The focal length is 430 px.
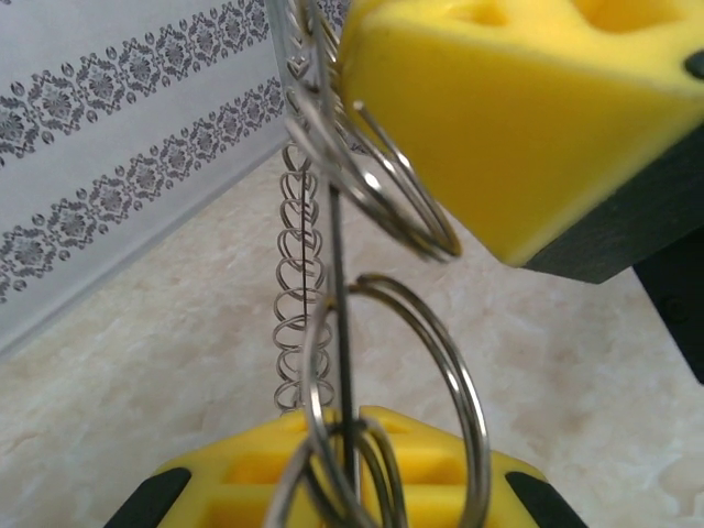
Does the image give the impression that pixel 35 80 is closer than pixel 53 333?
Yes

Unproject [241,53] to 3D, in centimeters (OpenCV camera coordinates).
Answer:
(-16.8, -34.8, 69.8)

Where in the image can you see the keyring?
(299, 275)

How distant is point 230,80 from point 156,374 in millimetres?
483

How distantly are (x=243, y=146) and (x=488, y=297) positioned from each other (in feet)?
1.658

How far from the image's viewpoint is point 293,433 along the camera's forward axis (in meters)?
0.077

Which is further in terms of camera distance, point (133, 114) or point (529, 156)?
point (133, 114)

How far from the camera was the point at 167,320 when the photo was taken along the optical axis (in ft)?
1.649

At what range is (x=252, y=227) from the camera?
0.623m

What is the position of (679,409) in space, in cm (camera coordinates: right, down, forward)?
(28.5, 12.1, 36.4)

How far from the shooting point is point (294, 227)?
1.985ft

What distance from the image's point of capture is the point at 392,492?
60 millimetres

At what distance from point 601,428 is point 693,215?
365mm

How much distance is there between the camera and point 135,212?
0.620 meters

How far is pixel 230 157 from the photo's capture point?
0.744 metres

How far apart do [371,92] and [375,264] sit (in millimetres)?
481

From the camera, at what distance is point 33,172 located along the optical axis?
494 mm

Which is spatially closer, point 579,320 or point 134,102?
point 579,320
